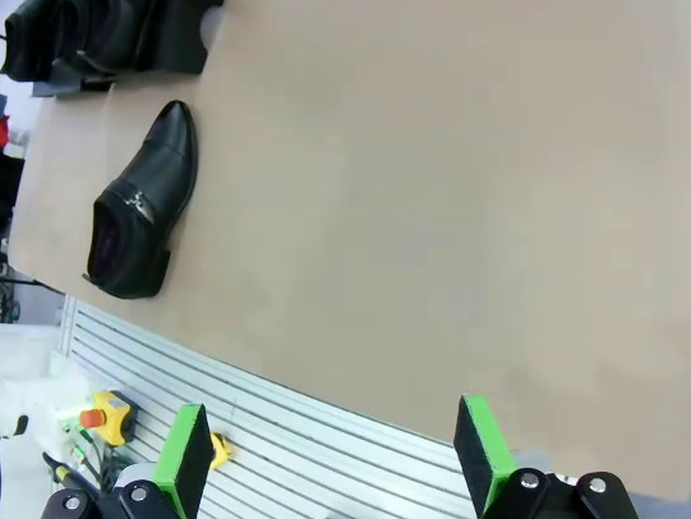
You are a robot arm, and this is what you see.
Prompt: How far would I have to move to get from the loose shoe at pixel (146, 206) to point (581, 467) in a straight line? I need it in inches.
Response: As the crow flies, the loose shoe at pixel (146, 206) to point (581, 467) is 22.0 inches.

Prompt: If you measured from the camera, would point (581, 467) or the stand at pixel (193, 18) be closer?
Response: Of point (581, 467) and the stand at pixel (193, 18), the lower depth value goes to point (581, 467).

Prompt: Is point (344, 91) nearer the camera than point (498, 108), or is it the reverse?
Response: Between point (344, 91) and point (498, 108), the one closer to the camera is point (498, 108).

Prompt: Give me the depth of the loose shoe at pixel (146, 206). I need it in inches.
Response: The z-distance from the camera to the loose shoe at pixel (146, 206) is 21.0 inches.

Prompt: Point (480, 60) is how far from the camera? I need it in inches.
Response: The distance between the camera and point (480, 60) comes out to 17.5 inches.

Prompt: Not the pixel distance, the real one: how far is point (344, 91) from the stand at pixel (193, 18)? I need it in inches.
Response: As the crow flies, point (344, 91) to the stand at pixel (193, 18) is 10.4 inches.

